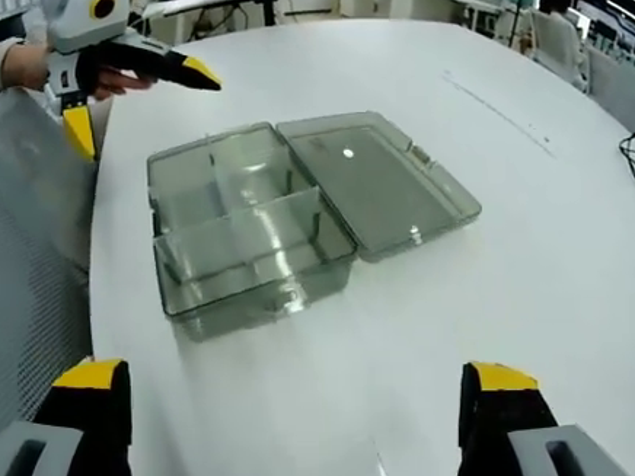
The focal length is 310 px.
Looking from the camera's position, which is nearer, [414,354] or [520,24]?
[414,354]

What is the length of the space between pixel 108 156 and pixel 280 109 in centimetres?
23.3

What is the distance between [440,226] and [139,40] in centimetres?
32.2

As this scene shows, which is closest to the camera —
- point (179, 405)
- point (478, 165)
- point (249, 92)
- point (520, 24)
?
point (179, 405)

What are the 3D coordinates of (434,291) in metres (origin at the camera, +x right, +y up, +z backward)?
(0.086, -0.039, -0.212)

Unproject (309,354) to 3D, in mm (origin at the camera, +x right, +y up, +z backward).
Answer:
(-4, -73, -183)

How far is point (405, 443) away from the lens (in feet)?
0.481

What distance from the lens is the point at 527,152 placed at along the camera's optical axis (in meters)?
0.338

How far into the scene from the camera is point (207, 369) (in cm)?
17.3

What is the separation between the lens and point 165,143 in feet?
1.075

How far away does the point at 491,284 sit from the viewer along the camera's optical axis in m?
0.215

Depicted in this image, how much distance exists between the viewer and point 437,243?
0.240 meters

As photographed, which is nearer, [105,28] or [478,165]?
[105,28]

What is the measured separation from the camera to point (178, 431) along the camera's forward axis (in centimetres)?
14.5

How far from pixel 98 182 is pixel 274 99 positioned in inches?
10.00

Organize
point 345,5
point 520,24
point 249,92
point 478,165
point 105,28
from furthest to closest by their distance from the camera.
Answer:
point 345,5
point 520,24
point 249,92
point 478,165
point 105,28

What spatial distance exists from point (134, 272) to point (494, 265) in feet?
0.959

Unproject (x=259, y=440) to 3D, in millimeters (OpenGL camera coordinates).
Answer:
(-31, -117, -147)

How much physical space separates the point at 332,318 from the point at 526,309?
0.156 metres

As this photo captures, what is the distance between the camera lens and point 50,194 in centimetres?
24.2

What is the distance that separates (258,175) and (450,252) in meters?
0.187

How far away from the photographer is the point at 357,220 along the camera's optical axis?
0.214 meters
